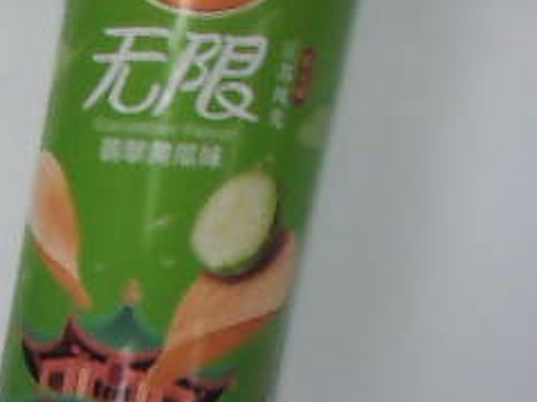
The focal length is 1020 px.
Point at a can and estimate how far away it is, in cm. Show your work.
Position in the image: (180, 183)
Opposite edges: (35, 174), (306, 224)
Size in pixels = √((306 - 35)² + (224 - 174)²) = 276 px
True size ≈ 6.1 cm
Depth = focal length · true size / size in pixels = 1020 · 6.1 / 276 = 22.5 cm
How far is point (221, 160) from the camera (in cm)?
21.1
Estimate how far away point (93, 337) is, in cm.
21.5
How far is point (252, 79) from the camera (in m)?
0.211
